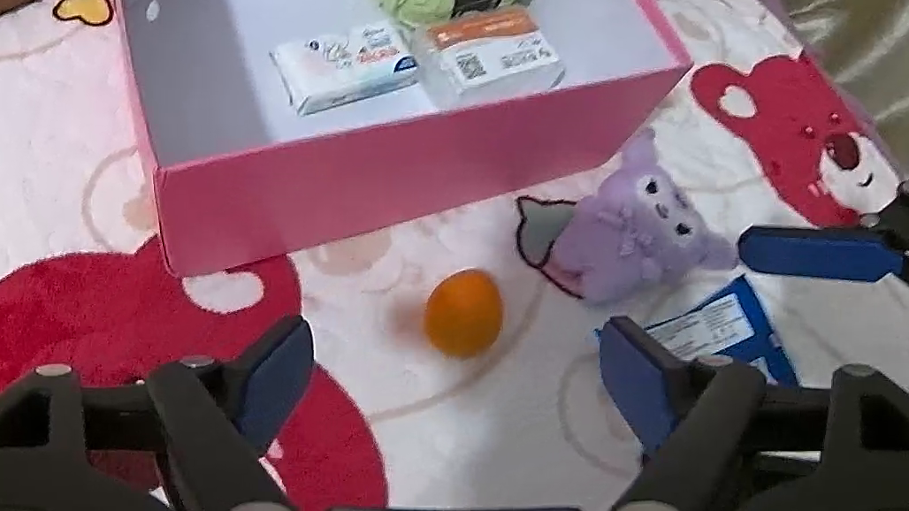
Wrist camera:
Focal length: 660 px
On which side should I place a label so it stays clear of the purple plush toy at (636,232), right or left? left
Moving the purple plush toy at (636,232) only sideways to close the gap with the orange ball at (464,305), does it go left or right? left
